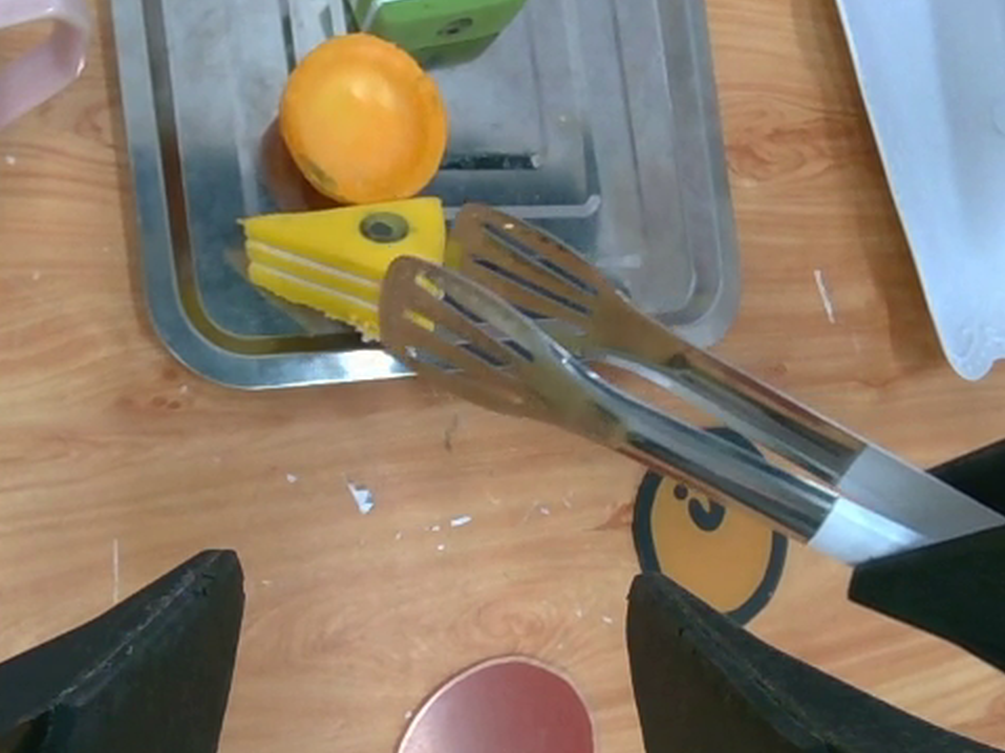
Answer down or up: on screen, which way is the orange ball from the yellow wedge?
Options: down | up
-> up
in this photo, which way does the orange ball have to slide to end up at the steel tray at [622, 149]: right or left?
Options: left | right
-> right
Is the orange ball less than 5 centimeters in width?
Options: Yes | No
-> No
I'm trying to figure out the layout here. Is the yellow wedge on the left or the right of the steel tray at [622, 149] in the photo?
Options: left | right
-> left
